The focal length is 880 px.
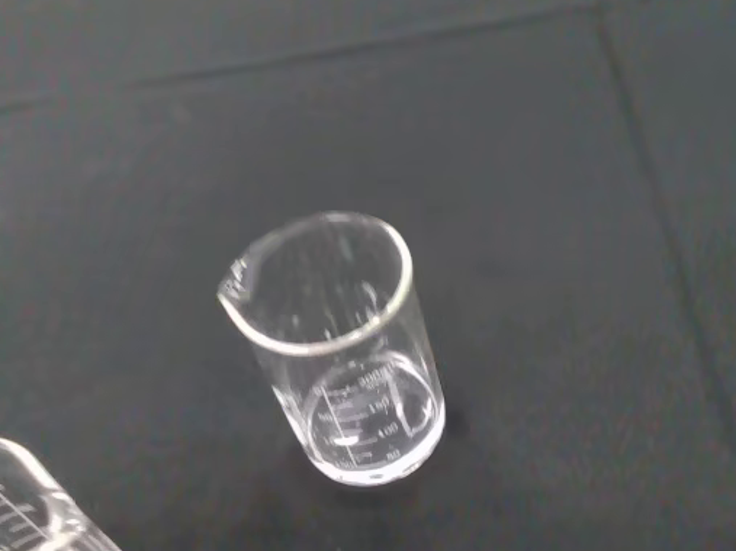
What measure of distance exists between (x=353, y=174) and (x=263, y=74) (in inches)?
5.33

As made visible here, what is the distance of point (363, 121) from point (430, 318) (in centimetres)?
16.9

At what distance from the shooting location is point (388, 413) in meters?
0.333

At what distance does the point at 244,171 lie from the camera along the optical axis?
528 mm

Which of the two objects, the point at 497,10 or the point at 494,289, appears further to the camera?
the point at 497,10

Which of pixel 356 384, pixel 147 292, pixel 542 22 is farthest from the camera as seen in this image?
pixel 542 22

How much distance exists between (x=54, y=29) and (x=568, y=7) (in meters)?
0.394

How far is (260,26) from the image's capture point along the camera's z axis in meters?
0.641

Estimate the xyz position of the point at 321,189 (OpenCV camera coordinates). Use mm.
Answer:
(-26, -49, 502)

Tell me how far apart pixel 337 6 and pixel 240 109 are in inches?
4.79

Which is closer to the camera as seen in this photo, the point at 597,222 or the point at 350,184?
the point at 597,222

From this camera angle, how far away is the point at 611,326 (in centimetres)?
39.3

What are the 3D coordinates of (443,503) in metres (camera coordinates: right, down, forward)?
(0.030, 0.091, 0.349)

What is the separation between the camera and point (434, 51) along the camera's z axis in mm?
574

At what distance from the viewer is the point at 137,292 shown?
0.476m

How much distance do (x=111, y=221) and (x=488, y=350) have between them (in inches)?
9.75

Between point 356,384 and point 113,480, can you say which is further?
point 113,480

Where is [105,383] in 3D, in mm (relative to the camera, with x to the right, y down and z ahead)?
(-128, 53, 435)

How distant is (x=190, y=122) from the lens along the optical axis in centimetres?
57.6

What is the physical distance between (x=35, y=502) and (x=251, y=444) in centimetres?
10.6

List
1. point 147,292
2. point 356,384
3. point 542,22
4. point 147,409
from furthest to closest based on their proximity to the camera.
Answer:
point 542,22 → point 147,292 → point 147,409 → point 356,384

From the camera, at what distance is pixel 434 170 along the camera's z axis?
1.616ft

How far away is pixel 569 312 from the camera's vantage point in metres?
0.403
